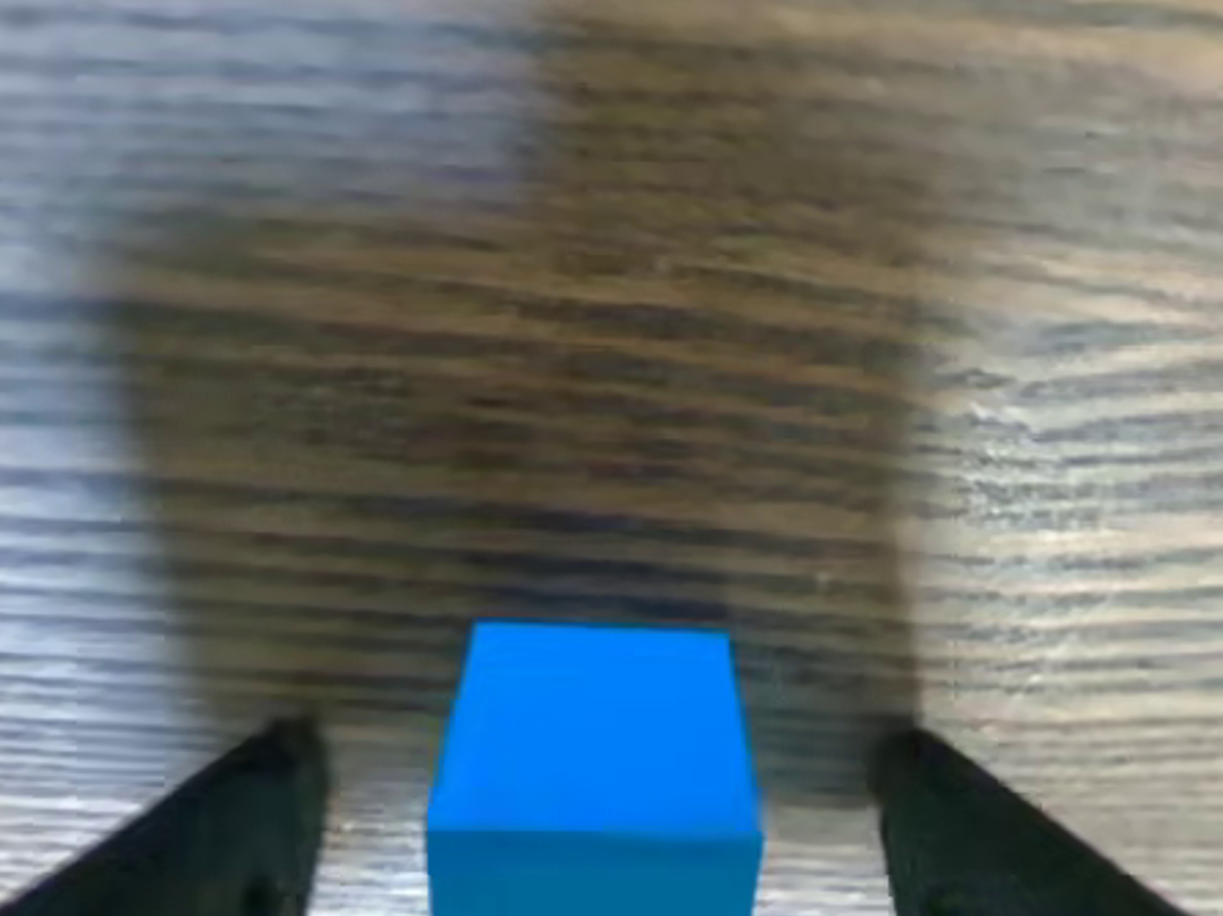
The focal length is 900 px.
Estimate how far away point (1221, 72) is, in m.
0.069
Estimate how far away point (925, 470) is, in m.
0.083
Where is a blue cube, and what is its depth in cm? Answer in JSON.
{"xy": [593, 824], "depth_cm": 6.8}
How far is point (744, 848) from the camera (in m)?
0.068
